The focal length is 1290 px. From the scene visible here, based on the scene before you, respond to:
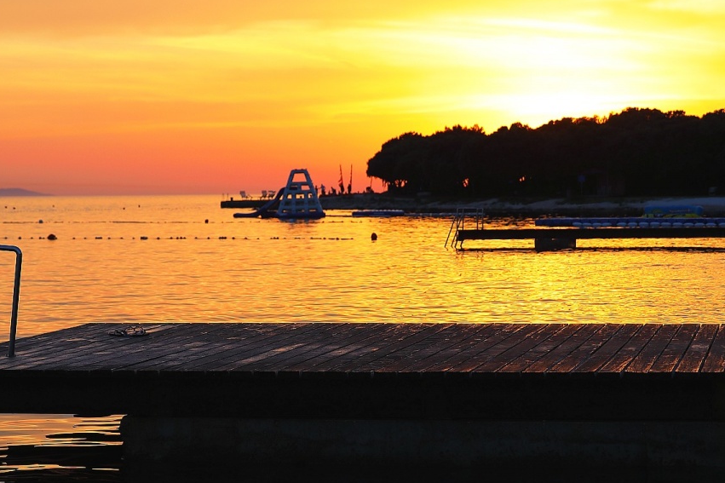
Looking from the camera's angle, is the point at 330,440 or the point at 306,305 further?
the point at 306,305

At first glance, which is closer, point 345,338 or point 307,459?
point 307,459

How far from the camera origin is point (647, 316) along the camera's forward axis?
95.8 ft

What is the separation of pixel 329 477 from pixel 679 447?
3.24m

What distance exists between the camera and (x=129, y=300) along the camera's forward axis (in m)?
38.1

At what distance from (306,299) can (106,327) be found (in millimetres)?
20829

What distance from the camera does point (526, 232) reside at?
72328 mm

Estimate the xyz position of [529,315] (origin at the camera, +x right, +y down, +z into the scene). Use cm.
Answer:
(386, 172, 3002)

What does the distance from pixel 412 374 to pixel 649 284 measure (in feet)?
106

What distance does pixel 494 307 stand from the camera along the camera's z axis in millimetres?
33245

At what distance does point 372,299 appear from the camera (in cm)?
3721

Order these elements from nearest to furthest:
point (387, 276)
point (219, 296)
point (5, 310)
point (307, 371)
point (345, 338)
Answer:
point (307, 371)
point (345, 338)
point (5, 310)
point (219, 296)
point (387, 276)

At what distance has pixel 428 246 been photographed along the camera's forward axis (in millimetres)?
80256

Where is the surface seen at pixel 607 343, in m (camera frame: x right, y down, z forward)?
(2.57, 1.08, 13.68)

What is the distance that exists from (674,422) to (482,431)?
1735mm

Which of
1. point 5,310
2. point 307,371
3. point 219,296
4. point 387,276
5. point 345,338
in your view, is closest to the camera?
point 307,371

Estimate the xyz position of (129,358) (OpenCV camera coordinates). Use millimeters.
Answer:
(-2344, 1170, 12821)

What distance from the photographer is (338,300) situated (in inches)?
1447

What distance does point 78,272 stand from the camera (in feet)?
185

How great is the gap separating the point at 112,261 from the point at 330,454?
5737 centimetres

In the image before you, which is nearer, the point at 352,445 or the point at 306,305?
the point at 352,445

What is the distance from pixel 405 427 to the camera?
12281mm

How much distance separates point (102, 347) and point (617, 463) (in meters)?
5.59
